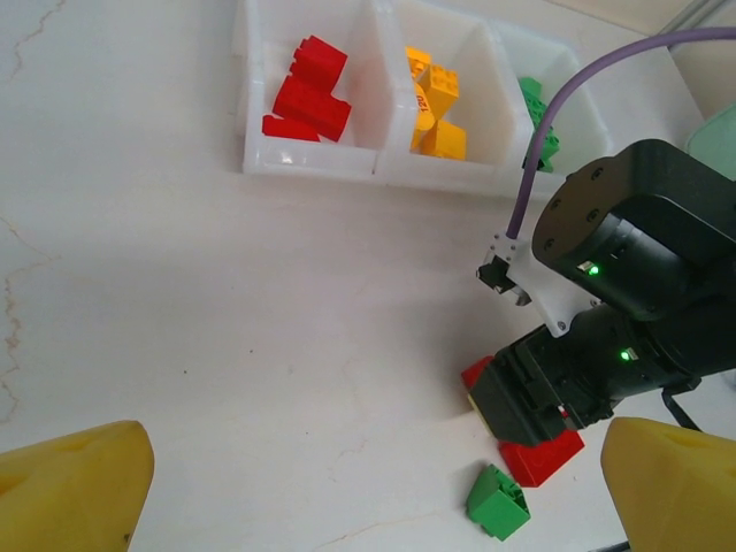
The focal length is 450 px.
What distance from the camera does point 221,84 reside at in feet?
1.282

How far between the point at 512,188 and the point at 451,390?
203 mm

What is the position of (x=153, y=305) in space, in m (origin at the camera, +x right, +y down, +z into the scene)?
(-0.143, 0.020, 0.300)

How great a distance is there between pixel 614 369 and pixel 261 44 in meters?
0.311

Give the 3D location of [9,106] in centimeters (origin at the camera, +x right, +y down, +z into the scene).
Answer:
(-25.2, -11.9, 31.4)

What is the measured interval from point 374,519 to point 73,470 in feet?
0.883

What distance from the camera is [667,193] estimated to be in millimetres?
172

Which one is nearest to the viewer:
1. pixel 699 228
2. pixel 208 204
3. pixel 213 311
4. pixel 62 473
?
pixel 62 473

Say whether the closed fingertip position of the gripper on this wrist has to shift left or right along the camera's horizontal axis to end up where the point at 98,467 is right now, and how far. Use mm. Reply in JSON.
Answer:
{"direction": "left", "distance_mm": 49}

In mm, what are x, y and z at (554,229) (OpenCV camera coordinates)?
(89, -22, 216)

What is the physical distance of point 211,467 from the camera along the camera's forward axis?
10.87 inches

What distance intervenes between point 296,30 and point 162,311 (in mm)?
289

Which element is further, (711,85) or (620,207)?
(711,85)

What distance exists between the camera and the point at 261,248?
345 millimetres

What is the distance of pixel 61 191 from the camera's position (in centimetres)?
30.5

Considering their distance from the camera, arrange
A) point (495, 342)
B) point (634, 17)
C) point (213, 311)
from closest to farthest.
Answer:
point (213, 311)
point (495, 342)
point (634, 17)

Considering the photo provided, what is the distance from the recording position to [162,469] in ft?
0.873

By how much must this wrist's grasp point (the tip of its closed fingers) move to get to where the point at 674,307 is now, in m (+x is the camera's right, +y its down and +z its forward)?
(0.135, -0.020, 0.106)

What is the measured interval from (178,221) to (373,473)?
227mm

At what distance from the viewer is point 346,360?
337mm

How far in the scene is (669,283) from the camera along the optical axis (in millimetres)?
193

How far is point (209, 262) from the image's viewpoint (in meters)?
0.326

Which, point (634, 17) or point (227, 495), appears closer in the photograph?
point (227, 495)

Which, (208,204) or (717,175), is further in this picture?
(208,204)

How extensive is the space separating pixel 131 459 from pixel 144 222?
26.8cm

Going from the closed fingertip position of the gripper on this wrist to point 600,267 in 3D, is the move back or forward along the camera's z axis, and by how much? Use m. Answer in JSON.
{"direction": "forward", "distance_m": 0.101}

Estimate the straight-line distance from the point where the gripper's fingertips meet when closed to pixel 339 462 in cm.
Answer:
23.3
